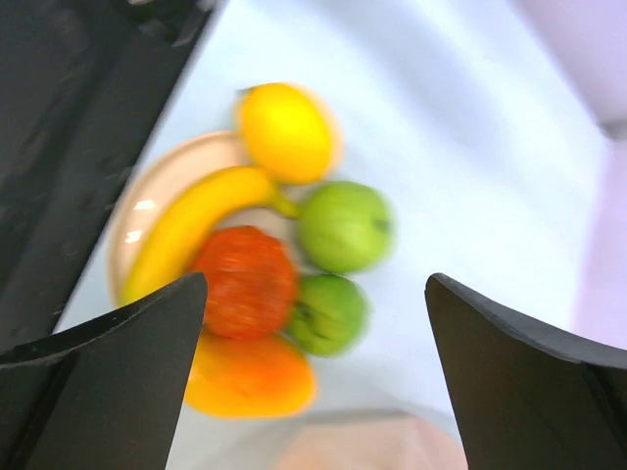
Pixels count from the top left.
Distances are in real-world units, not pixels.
The straight-line distance between point (579,38) and point (245,371) is 69.7 cm.
Point (579,38) lies at roughly 59.4 cm from the camera.
In this image, the depth of point (41,179) is roughly 23.3 cm.
